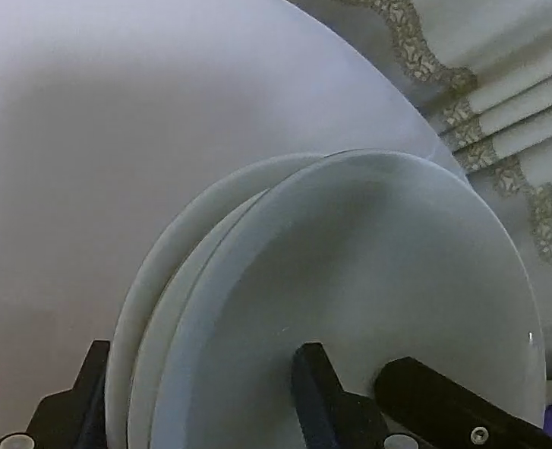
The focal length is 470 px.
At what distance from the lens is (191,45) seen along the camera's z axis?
0.804 feet

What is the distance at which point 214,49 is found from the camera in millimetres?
253

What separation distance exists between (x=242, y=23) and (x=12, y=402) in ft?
0.77

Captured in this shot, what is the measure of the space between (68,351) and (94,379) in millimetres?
89

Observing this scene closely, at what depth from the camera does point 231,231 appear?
106 mm

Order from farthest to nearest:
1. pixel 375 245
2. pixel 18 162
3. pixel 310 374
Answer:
pixel 18 162 → pixel 375 245 → pixel 310 374

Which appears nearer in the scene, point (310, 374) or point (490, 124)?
point (310, 374)

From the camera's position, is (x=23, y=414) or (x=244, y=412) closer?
(x=244, y=412)

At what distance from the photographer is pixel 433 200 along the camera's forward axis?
0.453 feet

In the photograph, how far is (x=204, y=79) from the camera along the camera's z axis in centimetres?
24.4

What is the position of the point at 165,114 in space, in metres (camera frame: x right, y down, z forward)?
(-0.053, -0.054, 0.225)

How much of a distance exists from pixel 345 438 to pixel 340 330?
6.0 cm

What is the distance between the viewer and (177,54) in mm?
239

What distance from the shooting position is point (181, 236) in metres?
0.11

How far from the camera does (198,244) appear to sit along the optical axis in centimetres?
10.9

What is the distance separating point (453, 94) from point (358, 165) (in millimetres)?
889

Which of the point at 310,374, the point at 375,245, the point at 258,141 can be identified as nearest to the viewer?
the point at 310,374

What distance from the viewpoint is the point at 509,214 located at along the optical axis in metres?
1.00

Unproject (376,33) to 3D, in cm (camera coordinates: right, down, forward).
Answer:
(20.9, -37.8, 89.6)

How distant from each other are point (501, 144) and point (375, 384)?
35.56 inches

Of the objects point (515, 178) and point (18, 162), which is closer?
point (18, 162)

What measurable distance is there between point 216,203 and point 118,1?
172 millimetres

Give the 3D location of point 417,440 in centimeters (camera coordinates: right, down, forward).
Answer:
(2.8, 3.9, 8.1)
